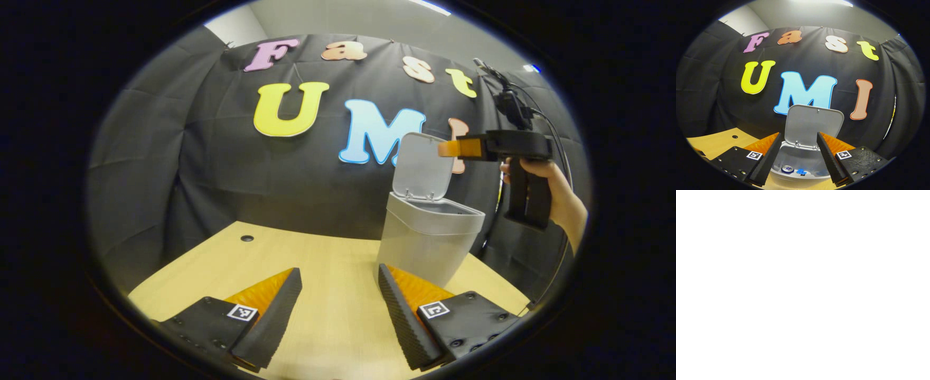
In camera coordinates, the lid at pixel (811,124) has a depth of 256 millimeters.
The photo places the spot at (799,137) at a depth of 268 millimeters.
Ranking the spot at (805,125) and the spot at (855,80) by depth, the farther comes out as the spot at (855,80).
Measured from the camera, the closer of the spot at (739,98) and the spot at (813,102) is the spot at (813,102).
